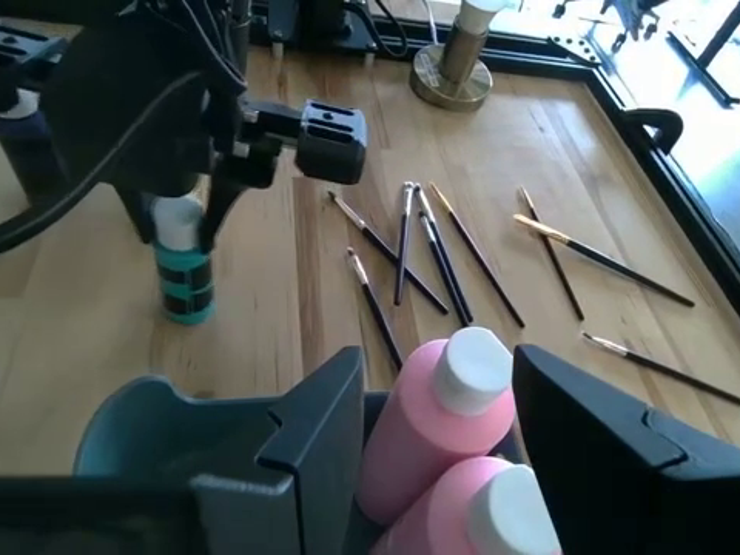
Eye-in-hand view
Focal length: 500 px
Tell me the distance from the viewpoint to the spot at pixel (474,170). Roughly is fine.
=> Seen from the camera, the spot at pixel (474,170) lies at a depth of 0.51 m.
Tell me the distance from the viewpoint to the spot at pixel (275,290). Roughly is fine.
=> Seen from the camera, the spot at pixel (275,290) lies at a depth of 0.38 m.
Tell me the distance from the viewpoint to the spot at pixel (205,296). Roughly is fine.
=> Seen from the camera, the spot at pixel (205,296) lies at a depth of 0.34 m.
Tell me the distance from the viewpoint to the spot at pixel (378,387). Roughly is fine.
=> Seen from the camera, the spot at pixel (378,387) lies at a depth of 0.35 m.
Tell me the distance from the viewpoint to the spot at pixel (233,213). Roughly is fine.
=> Seen from the camera, the spot at pixel (233,213) lies at a depth of 0.42 m.
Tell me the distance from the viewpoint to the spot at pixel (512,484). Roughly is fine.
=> Seen from the camera, the spot at pixel (512,484) lies at a depth of 0.15 m.
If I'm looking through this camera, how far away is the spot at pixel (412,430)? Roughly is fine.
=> Along the camera's viewing axis, the spot at pixel (412,430) is 0.19 m out.
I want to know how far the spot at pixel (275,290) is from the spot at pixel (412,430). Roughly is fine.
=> The spot at pixel (412,430) lies at a distance from the spot at pixel (275,290) of about 0.21 m.
